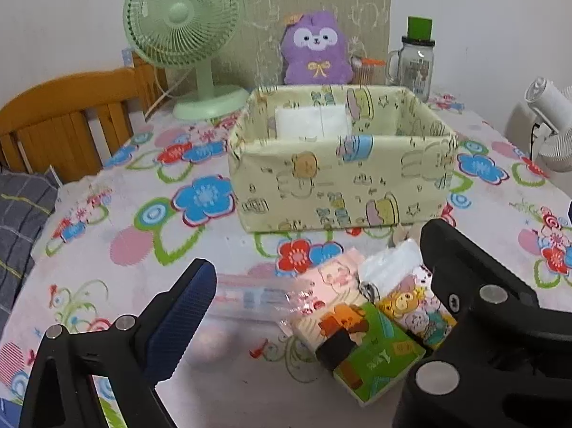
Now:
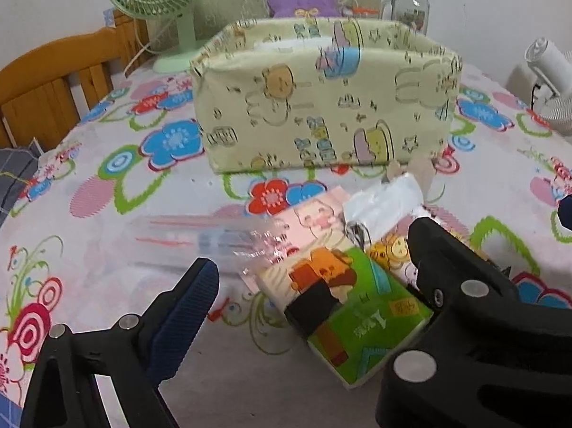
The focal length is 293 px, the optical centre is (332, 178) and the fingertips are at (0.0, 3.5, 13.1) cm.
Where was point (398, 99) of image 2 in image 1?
[403, 175]
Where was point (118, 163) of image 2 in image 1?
[153, 215]
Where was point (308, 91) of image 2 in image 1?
[329, 172]
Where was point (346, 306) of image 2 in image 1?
[361, 347]
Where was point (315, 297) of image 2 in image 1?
[338, 340]
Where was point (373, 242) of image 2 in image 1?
[381, 297]
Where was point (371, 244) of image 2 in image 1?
[380, 299]
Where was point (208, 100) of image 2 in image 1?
[244, 177]
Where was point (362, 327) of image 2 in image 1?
[373, 362]
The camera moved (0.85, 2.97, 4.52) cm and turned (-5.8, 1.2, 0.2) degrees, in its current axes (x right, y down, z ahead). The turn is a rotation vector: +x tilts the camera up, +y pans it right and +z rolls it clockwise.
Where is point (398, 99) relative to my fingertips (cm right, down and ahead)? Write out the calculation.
Same point in image 1: (403, 175)
Lens distortion: too large to triangulate
Depth by eye: about 20.4 cm
Right of the camera: about 4.8 cm
Down from the camera: about -5.8 cm
From the fingertips = (right, down, depth) - fingertips = (4.8, -5.8, 20.4) - (0.0, 3.5, 13.1) = (4.8, -9.3, 7.3) cm
Between the fingers? no
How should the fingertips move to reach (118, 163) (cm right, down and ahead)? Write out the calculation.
Same point in image 1: (153, 215)
Lens distortion: too large to triangulate
Depth by eye: about 24.3 cm
Right of the camera: about -22.0 cm
Down from the camera: about -1.6 cm
From the fingertips = (right, down, depth) - fingertips = (-22.0, -1.6, 24.3) - (0.0, 3.5, 13.1) = (-22.0, -5.1, 11.2) cm
Between the fingers? no
